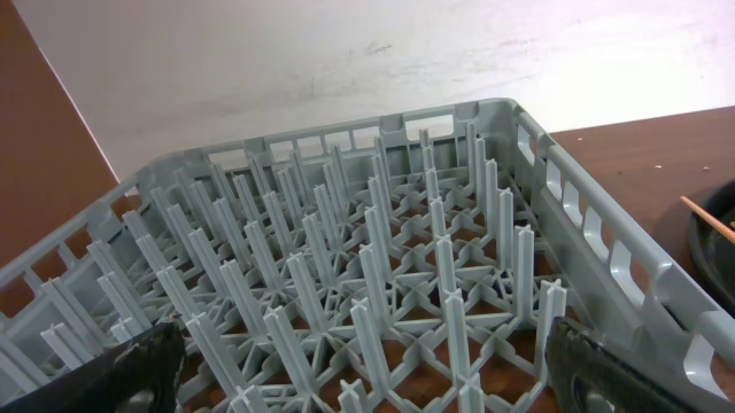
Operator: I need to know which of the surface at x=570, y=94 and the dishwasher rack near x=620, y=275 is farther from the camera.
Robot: The surface at x=570, y=94, by depth.
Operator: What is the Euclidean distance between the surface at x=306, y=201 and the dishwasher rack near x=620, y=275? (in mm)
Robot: About 356 mm apart.
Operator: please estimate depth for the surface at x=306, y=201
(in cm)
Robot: The surface at x=306, y=201 sits about 48.9 cm away.
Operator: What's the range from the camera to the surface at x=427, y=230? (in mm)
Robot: Looks like 414 mm.
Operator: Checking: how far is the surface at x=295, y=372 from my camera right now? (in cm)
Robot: About 24.7 cm.
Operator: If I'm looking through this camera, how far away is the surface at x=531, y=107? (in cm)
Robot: Around 56.7 cm.
